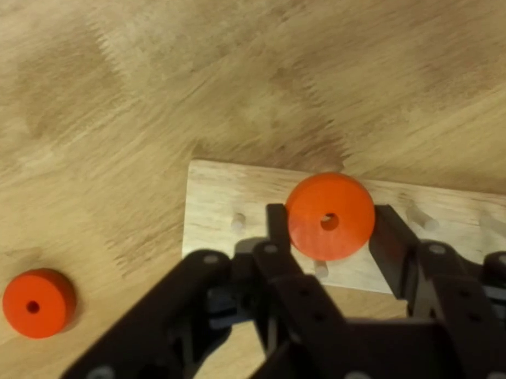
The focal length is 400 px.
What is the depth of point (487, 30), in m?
0.184
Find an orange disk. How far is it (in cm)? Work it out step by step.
Position in the image: (330, 208)
Edges: (326, 173), (336, 259)
Size in pixels = √((336 − 326)² + (259 − 173)²) = 87 px
Actual size ≈ 3.6 cm
Distance from the camera = focal length × actual size / size in pixels = 400 × 3.6 / 87 = 16.6 cm
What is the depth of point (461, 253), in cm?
19.9
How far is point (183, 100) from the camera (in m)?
0.200
